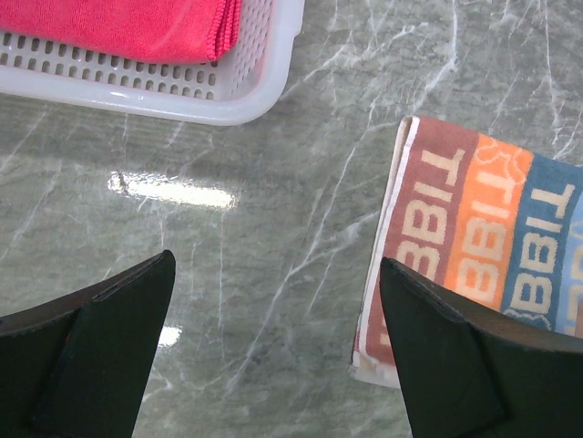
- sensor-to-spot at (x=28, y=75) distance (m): 0.176
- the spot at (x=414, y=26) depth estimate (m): 0.339
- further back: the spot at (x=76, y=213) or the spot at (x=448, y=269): spot at (x=448, y=269)
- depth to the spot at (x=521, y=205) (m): 0.338
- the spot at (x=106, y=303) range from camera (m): 0.095
